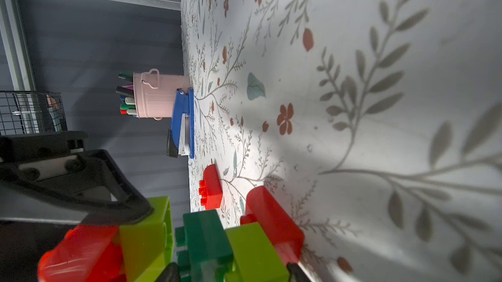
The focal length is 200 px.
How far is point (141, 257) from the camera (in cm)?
9.5
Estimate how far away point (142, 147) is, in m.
0.586
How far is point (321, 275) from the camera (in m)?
0.091
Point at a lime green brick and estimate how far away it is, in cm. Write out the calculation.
Location: (146, 237)
Opposite edges: (121, 244), (172, 239)
Span in the image = √((172 - 121)² + (244 - 239)²) = 51 px
Physical span ≈ 2.4 cm
Distance = focal length · physical span / span in the image = 200 · 2.4 / 51 = 9.4 cm
